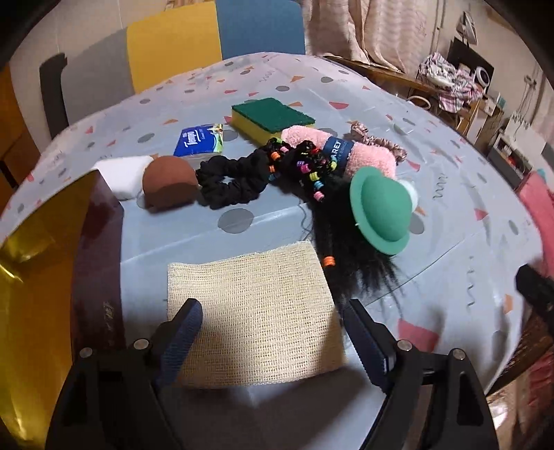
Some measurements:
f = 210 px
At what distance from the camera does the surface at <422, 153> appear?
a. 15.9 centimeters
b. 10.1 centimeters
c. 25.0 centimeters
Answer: c
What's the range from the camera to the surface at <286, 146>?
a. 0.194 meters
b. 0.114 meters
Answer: a
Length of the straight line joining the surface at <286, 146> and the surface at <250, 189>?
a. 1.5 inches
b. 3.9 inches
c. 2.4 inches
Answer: c
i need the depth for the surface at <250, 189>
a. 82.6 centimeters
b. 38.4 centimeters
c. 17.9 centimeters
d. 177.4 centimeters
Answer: c
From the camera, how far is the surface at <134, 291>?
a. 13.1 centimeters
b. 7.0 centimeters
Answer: a
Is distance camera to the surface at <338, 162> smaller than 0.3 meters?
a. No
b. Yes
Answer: b
